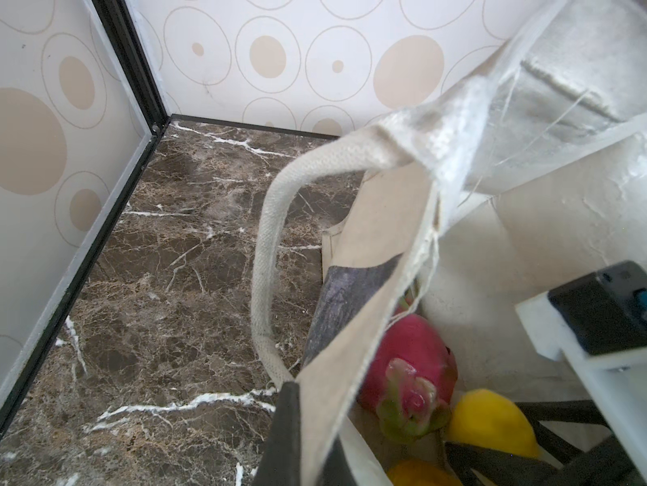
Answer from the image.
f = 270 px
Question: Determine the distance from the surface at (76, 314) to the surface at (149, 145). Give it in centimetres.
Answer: around 31.5 cm

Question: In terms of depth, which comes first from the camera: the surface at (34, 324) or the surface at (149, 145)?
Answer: the surface at (34, 324)

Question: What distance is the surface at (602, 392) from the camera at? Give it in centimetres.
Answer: around 13.1 cm

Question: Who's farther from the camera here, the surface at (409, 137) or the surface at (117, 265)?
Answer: the surface at (117, 265)

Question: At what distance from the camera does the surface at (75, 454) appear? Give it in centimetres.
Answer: around 23.1 cm

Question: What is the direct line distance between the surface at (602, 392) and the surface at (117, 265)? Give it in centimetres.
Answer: around 43.0 cm

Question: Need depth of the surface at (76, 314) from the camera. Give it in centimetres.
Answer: around 28.7 cm

